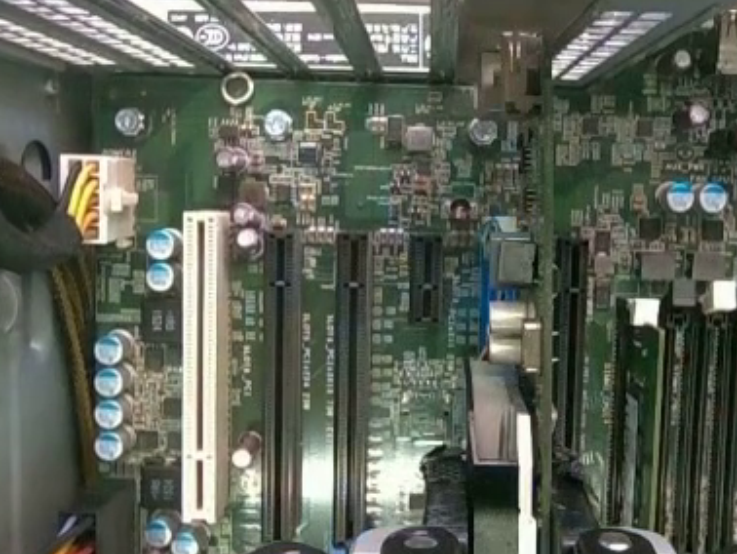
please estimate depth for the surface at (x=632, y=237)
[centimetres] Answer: 21.6 centimetres
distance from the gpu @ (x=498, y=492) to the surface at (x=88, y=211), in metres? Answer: 0.127 metres
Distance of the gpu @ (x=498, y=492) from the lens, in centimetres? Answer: 13.2 centimetres
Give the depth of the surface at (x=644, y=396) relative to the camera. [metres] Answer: 0.218 metres
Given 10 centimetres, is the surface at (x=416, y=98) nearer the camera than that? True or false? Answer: False
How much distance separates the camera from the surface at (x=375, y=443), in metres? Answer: 0.228 metres
